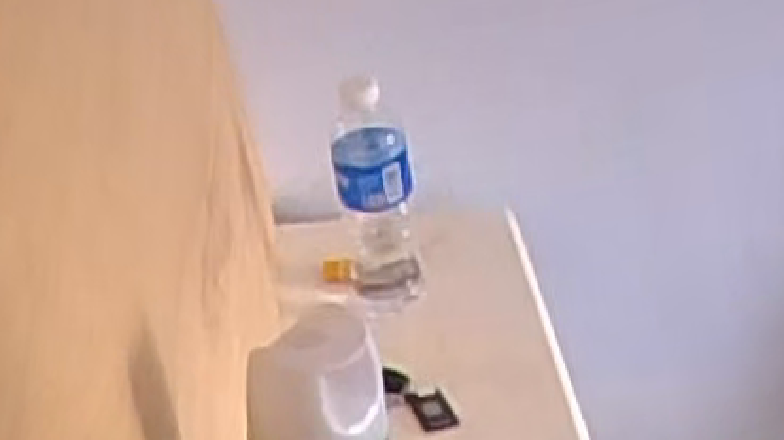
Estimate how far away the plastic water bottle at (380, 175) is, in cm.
119.6
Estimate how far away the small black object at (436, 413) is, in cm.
111.3
